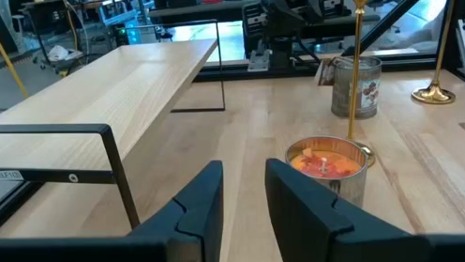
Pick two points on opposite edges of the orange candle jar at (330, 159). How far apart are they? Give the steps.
True span ~ 7.5 cm
Edges: (300, 141), (365, 180)
Apparent span = sqrt((365 - 300)**2 + (180 - 141)**2) = 76 px
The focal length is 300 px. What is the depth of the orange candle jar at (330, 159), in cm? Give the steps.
Depth = focal length * true span / apparent span = 300 * 7.5 / 76 = 29.6 cm
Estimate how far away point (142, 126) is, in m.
0.27
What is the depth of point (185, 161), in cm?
47.4
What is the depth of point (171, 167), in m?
0.46
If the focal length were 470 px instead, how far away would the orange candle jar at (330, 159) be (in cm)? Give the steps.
Depth = focal length * true span / apparent span = 470 * 7.5 / 76 = 46.4 cm
